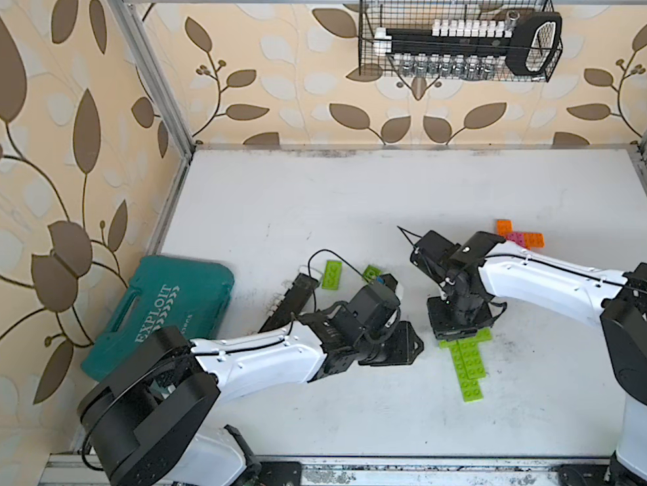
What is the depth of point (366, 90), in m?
1.133
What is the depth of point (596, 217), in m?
1.098
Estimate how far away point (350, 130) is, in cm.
121.9
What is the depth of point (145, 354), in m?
0.468
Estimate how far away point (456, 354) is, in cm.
89.0
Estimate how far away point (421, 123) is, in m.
1.214
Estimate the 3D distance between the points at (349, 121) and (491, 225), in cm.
43.4
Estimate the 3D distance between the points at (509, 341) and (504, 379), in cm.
7.1
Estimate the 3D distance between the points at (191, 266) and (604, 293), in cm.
77.9
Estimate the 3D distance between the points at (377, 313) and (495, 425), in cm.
32.8
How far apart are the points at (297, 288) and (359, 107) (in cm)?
46.3
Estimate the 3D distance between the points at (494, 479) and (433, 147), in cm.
75.6
